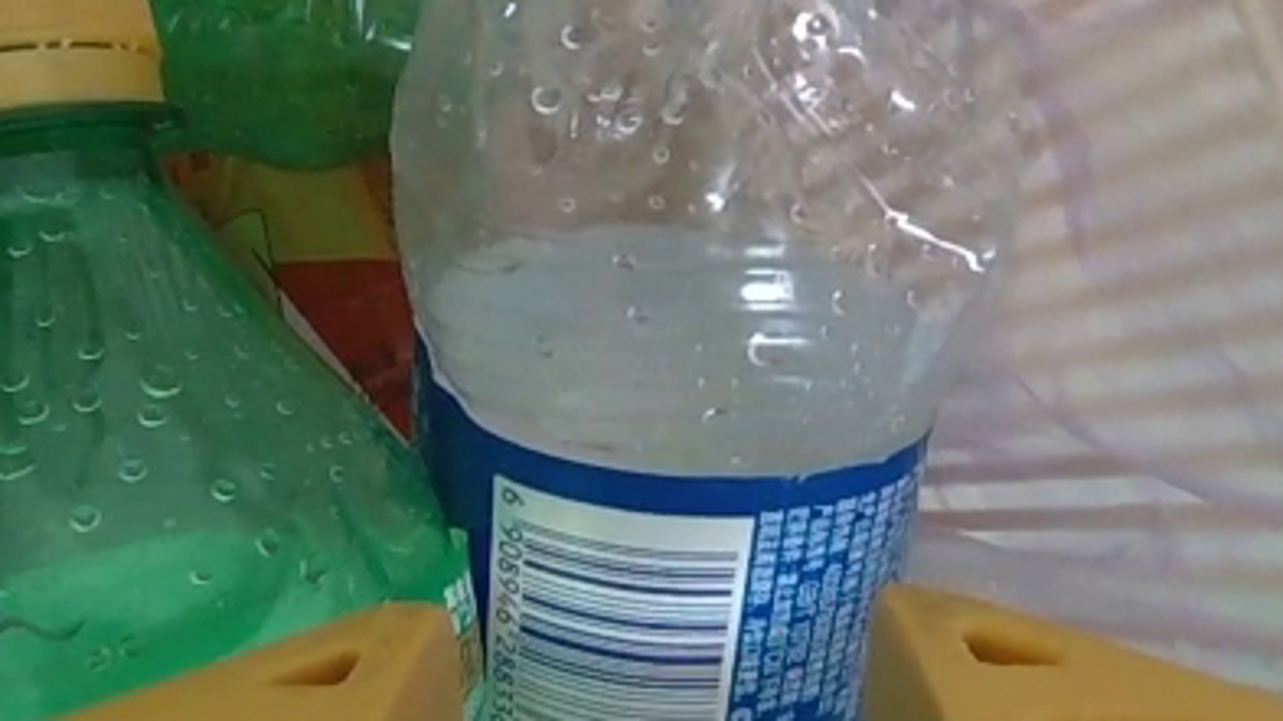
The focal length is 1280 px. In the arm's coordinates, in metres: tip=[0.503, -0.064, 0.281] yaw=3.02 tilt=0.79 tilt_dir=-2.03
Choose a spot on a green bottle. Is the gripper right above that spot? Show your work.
Green bottle: pixel (76, 477)
Going straight down, the gripper lands at: (572, 630)
Offset right in the picture ≈ -0.041 m
Offset up in the picture ≈ 0.012 m
Picture right, in the arm's axes = (cos(yaw), sin(yaw)) = (cos(3.02), sin(3.02)) = (-0.993, 0.121)
Picture up, in the arm's axes = (-sin(yaw), cos(yaw)) = (-0.121, -0.993)
Move = offset right × picture right + offset up × picture up = -0.041 × (-0.993, 0.121) + 0.012 × (-0.121, -0.993) = (0.039, -0.017) m
New position = tip + move = (0.503, -0.064) + (0.039, -0.017) = (0.542, -0.081) m
Distance to move = √(0.039² + (-0.017)²) = 0.043 m
Lined up (within 0.02 m)? 0.043 ≥ 0.02, so no
